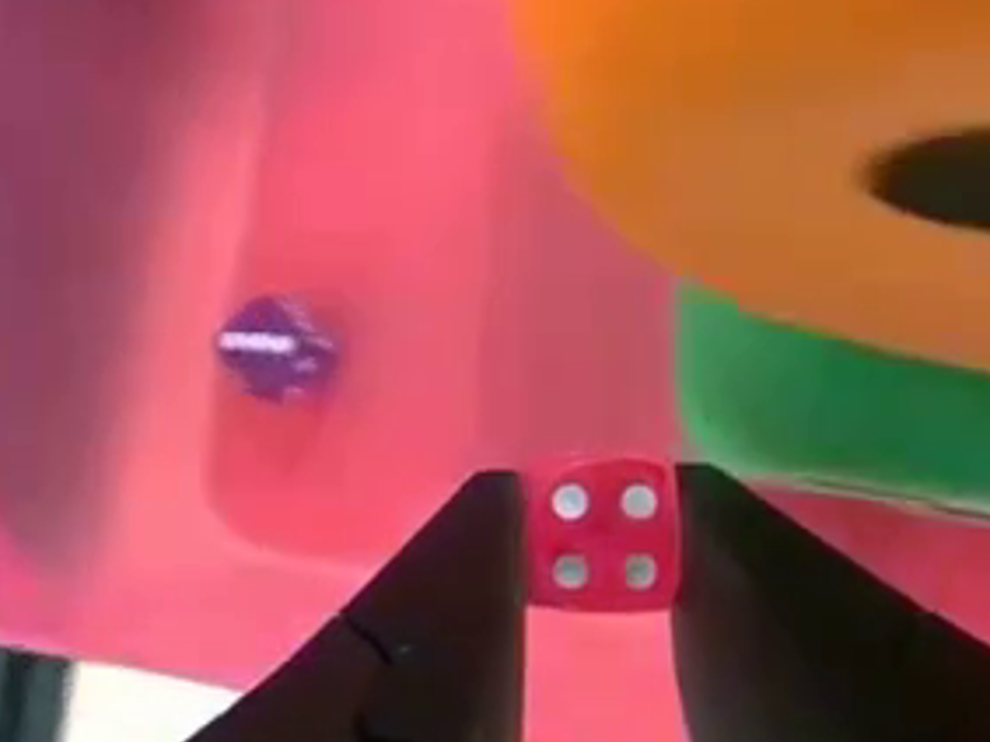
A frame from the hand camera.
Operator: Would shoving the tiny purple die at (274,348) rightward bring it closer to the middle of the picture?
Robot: yes
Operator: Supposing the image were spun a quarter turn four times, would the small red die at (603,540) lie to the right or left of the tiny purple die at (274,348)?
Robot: right
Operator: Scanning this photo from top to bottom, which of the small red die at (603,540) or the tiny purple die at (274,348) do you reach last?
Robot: the small red die
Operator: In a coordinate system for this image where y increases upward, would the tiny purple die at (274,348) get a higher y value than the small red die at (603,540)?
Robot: yes
